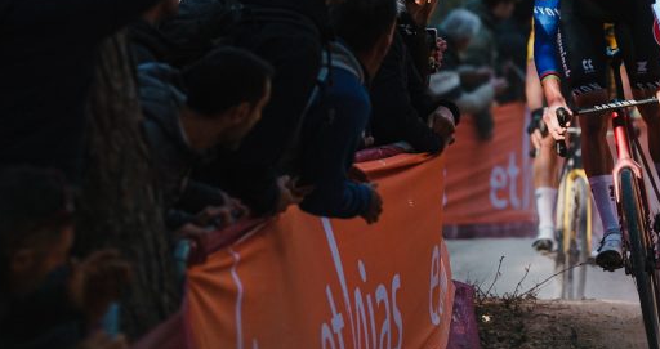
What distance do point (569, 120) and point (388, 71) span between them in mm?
2521

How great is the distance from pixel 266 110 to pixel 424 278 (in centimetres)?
433

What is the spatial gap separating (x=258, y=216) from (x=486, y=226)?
82.9 ft

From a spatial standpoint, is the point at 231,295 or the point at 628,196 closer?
the point at 231,295

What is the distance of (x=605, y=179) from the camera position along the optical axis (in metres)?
17.5

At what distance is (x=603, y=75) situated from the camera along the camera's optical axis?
17733 mm

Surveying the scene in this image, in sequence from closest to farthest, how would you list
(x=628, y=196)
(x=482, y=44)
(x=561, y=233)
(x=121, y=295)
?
(x=121, y=295) < (x=628, y=196) < (x=561, y=233) < (x=482, y=44)

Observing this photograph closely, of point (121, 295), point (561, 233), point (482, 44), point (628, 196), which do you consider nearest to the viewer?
point (121, 295)

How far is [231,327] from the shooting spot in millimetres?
9273

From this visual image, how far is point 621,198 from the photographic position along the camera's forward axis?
657 inches

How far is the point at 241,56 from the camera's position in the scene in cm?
940

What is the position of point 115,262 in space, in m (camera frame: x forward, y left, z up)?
(7.64, 0.53, -0.22)

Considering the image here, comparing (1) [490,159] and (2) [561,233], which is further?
(1) [490,159]

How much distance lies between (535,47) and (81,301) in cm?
964

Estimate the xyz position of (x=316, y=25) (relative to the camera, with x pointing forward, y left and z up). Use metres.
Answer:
(11.07, 0.05, 0.54)

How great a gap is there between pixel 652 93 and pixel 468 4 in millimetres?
18019

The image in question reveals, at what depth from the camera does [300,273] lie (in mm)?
11042

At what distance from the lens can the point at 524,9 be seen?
3098 cm

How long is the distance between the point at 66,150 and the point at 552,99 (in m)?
8.85

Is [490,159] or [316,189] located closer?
[316,189]

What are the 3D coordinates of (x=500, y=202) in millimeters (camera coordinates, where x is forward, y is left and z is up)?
(35699, -1975, -328)

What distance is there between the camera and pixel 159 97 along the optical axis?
958 cm

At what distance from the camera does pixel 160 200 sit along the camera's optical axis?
9169 millimetres
